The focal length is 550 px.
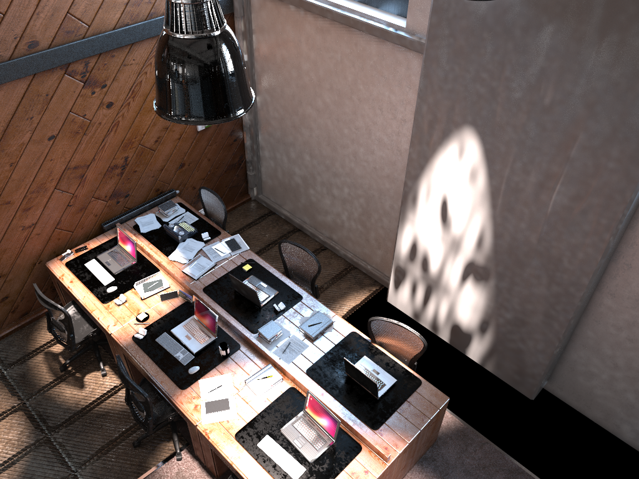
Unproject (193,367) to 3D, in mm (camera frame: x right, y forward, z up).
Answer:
(-1145, 5039, -1162)

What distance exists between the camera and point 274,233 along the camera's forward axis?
300 inches

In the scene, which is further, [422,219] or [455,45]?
[422,219]

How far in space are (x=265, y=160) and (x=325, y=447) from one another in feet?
13.8

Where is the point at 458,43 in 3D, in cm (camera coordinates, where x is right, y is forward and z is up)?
(107, 427, 151)

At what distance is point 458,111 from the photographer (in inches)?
180

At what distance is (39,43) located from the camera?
16.5 feet

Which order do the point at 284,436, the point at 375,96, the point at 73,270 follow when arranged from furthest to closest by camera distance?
the point at 73,270 > the point at 375,96 > the point at 284,436

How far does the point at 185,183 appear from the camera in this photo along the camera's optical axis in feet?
23.4

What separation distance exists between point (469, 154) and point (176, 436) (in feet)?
12.3

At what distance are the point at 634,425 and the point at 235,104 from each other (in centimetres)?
501

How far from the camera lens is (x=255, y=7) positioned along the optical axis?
624 centimetres

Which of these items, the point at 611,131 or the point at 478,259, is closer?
the point at 611,131

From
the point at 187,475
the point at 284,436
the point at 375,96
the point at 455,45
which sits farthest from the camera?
the point at 375,96

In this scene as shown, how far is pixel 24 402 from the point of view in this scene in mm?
5612

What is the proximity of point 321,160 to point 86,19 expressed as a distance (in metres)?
2.90

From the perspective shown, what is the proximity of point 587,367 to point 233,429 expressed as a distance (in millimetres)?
3377

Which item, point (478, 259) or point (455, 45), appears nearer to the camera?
point (455, 45)

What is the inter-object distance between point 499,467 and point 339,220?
333cm

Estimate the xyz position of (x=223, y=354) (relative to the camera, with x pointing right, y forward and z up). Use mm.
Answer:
(-888, 5131, -1068)

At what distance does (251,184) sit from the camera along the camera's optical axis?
311 inches

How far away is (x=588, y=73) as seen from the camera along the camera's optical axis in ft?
12.1

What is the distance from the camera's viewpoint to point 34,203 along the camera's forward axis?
18.8 ft
